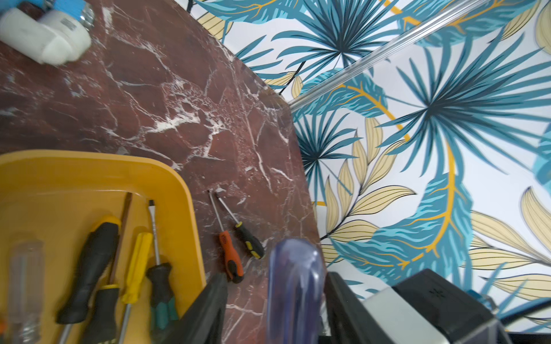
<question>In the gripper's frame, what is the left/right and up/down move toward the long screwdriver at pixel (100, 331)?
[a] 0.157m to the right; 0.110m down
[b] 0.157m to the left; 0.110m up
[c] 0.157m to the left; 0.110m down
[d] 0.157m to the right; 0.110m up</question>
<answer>c</answer>
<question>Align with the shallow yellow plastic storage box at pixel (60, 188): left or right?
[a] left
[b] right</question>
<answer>a</answer>
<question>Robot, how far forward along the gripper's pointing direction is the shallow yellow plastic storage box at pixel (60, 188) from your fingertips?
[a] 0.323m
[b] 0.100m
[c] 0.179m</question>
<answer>b</answer>
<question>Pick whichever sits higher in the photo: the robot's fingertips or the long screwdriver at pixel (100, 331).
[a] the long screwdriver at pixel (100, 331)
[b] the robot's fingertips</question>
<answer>b</answer>
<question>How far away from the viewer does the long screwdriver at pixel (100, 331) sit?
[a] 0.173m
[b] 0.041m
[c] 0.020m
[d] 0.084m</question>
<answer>a</answer>
